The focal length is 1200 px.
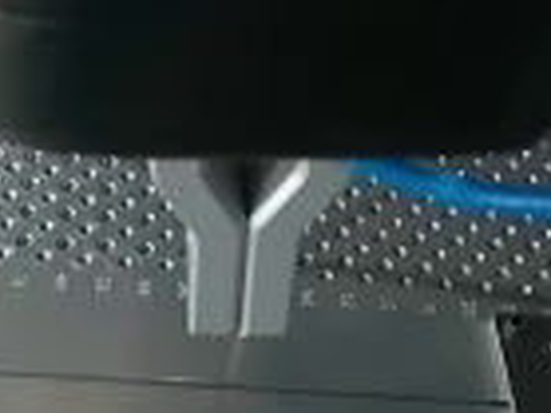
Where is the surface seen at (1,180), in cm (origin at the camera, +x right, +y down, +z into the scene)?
(-14.0, -1.3, 60.7)

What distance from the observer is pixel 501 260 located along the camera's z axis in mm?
628

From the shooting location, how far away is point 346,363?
22.19 inches

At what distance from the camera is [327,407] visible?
54.5cm

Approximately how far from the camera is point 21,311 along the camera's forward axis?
550mm

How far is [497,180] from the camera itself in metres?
0.656

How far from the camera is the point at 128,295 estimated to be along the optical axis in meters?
0.568

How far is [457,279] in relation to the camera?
0.613 metres

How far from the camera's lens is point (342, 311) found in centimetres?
58.6

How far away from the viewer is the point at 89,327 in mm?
551

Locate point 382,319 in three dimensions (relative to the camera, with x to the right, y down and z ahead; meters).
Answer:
(0.051, 0.054, 0.586)

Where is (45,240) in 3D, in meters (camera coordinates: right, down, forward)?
(-0.113, 0.016, 0.583)

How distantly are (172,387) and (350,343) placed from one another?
0.090 meters
